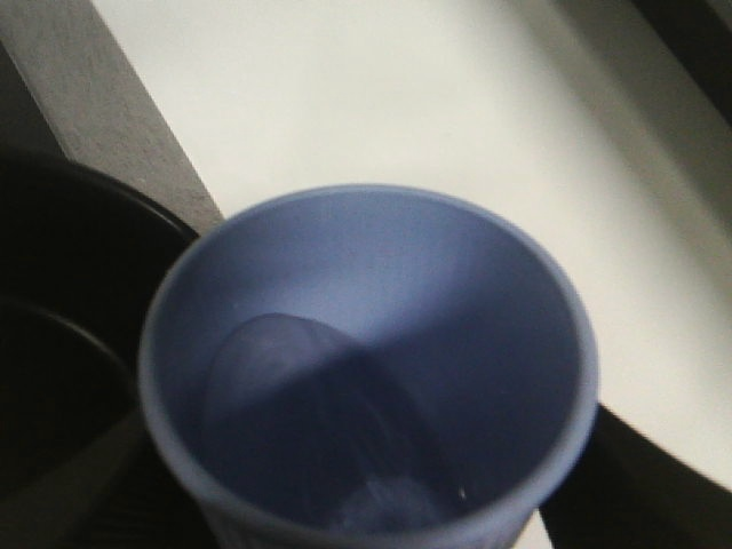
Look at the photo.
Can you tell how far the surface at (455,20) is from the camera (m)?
About 0.325 m

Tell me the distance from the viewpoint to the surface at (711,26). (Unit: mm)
About 216 mm

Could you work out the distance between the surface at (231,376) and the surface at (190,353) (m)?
About 0.018 m

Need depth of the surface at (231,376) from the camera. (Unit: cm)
About 11.9 cm

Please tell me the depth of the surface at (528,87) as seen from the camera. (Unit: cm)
About 31.3 cm

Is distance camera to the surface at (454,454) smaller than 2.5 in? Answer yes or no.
No

